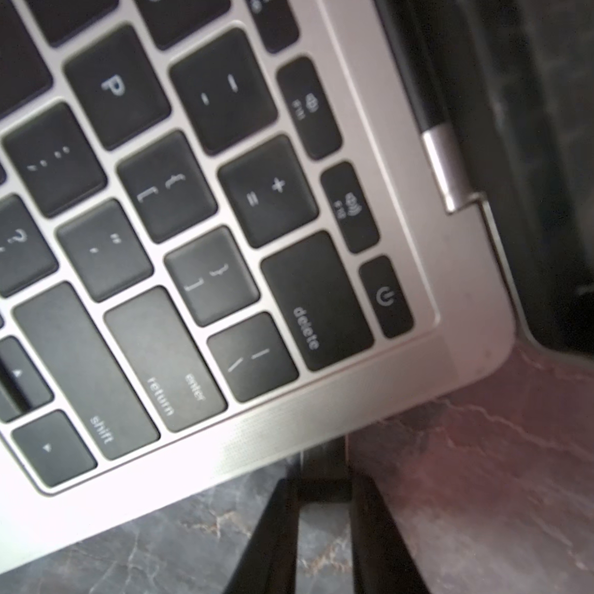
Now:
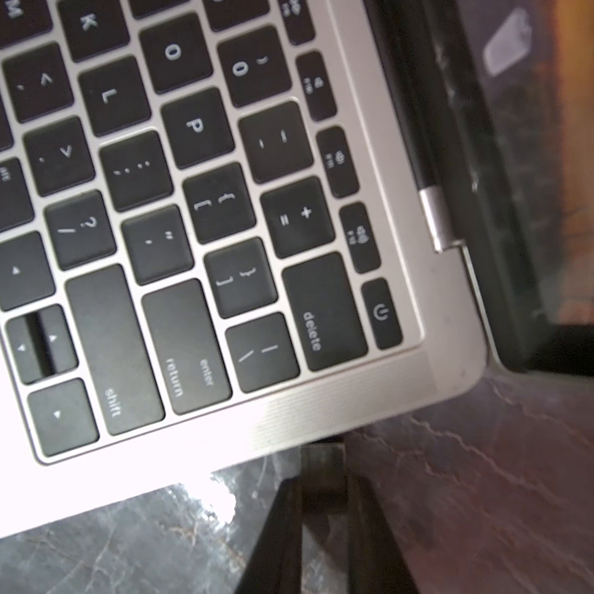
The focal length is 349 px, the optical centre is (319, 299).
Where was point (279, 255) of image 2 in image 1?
[253, 244]
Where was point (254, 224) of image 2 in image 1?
[215, 209]
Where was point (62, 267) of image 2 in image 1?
[3, 294]
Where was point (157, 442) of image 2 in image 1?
[158, 462]
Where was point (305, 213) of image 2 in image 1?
[277, 186]
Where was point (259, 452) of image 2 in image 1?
[266, 460]
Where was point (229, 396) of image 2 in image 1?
[224, 408]
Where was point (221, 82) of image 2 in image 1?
[134, 15]
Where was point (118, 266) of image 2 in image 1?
[66, 283]
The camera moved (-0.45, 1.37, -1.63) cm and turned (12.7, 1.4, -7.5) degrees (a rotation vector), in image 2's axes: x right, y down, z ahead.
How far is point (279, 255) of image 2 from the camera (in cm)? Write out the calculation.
Same point in image 1: (253, 244)
Lens distortion: small
Without the rotation = (253, 244) rotated by (-12.7, -1.4, 7.5) degrees = (248, 313)
Parallax in y = 313 − 255 = 58 px
Pixels from centre = 313 − 299 = 14 px
Depth = (focal length × move down − pixels from centre × move ahead) ÷ parallax = (349 × 1.37 − 14 × (-1.63)) ÷ 58 = (478.13 − (-22.82)) ÷ 58 = 500.95 ÷ 58 = 8.6 cm
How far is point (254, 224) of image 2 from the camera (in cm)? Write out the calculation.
Same point in image 1: (215, 209)
Lens distortion: small, but non-square pixels can throw off triangulation
Estimated depth ≈ 8.7 cm
